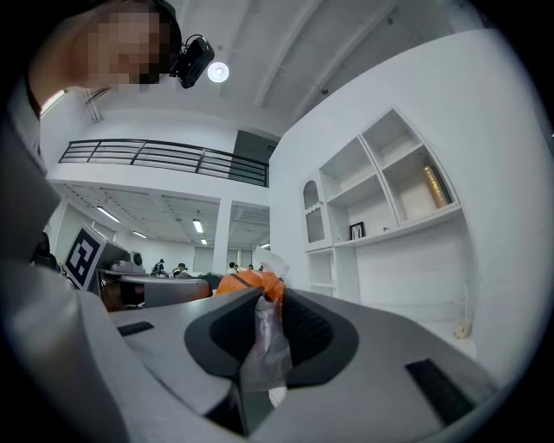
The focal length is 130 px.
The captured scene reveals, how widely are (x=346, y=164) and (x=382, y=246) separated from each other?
0.659 m

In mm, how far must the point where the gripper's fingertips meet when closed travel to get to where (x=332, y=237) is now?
793

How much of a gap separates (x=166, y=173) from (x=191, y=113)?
224.2cm

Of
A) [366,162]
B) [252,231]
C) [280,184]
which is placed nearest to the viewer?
[366,162]

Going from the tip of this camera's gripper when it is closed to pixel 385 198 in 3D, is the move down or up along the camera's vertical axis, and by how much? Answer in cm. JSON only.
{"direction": "up", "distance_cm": 19.8}

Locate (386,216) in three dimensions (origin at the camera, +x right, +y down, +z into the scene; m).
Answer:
(0.697, -0.025, 0.693)

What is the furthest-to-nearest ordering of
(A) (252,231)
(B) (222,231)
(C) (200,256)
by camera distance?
(C) (200,256) → (A) (252,231) → (B) (222,231)

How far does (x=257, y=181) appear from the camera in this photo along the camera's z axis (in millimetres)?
3092

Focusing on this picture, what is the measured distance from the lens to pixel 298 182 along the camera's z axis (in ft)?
5.740

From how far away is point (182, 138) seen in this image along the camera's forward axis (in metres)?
2.599

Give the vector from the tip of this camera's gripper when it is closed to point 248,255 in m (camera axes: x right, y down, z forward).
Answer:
(-1.586, 1.847, 6.749)

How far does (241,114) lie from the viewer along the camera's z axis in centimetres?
317.2

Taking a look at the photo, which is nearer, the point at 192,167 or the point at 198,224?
the point at 192,167

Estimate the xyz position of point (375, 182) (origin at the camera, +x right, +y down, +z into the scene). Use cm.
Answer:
(57.9, -22.4, 65.3)

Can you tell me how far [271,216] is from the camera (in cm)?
247.8

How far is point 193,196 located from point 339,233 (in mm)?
2456

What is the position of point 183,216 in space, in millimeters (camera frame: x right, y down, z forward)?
(-2810, -119, 3402)

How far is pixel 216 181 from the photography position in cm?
232.8

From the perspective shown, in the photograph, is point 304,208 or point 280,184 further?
point 280,184

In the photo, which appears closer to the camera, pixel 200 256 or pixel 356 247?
pixel 356 247

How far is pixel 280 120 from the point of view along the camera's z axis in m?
3.673

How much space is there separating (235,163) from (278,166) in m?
1.130

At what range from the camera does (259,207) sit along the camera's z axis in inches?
103.05

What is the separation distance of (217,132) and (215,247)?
10.553 feet

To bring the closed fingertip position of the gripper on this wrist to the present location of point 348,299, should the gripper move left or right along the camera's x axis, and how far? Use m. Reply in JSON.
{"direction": "right", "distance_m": 0.458}

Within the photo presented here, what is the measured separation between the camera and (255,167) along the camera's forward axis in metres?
3.095

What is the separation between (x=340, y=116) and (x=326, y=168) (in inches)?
29.25
